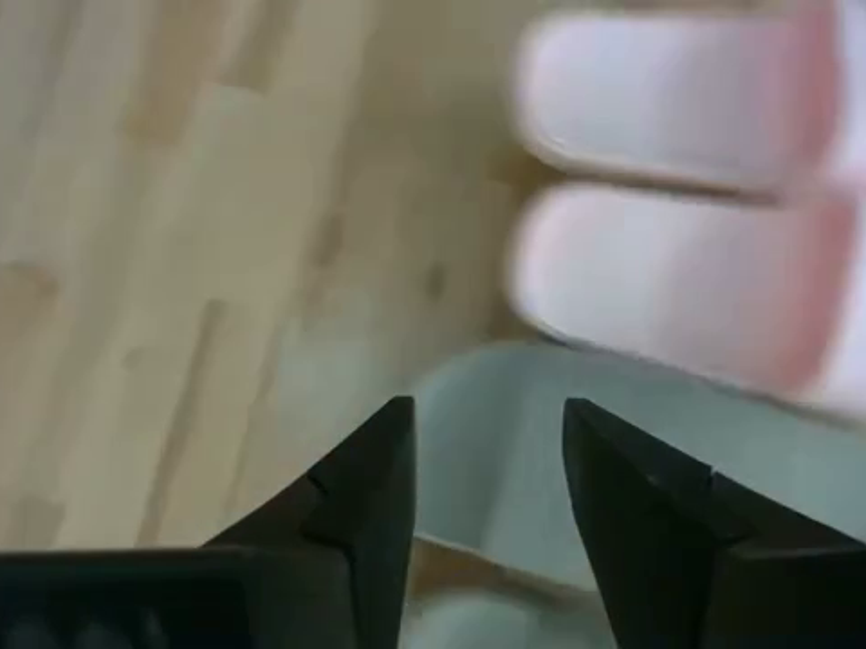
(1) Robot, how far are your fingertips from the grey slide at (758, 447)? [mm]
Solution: ~239mm.
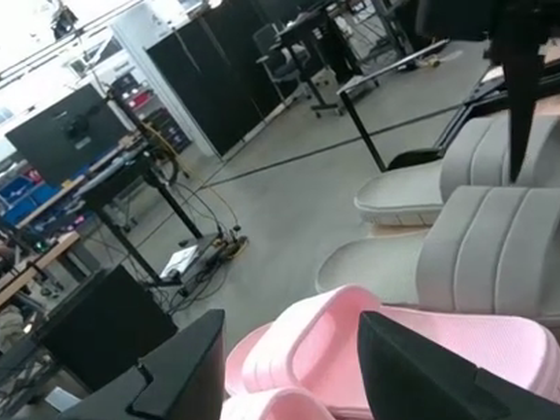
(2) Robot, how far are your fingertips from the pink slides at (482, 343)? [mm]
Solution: ~195mm.
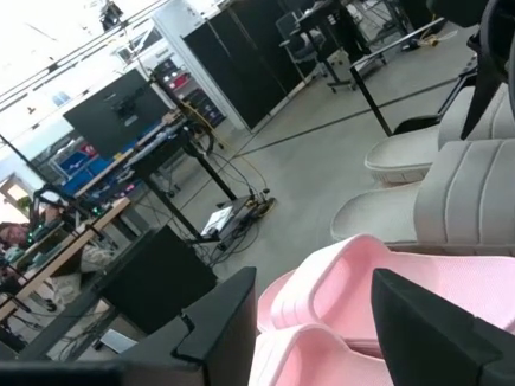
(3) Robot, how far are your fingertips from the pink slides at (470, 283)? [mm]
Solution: ~186mm.
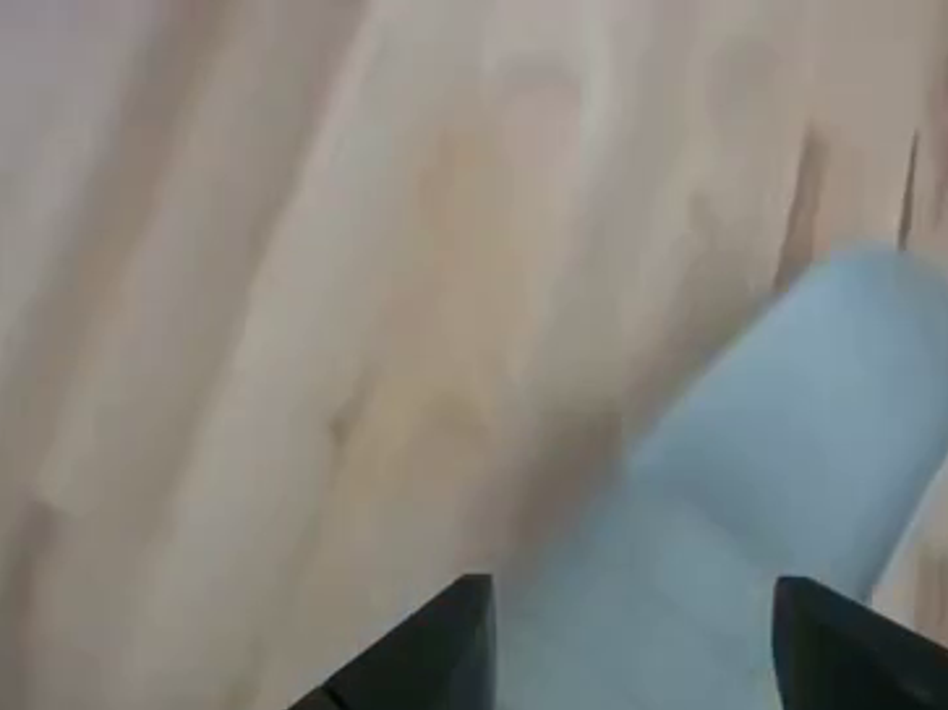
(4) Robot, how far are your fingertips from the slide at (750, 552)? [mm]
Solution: ~162mm.
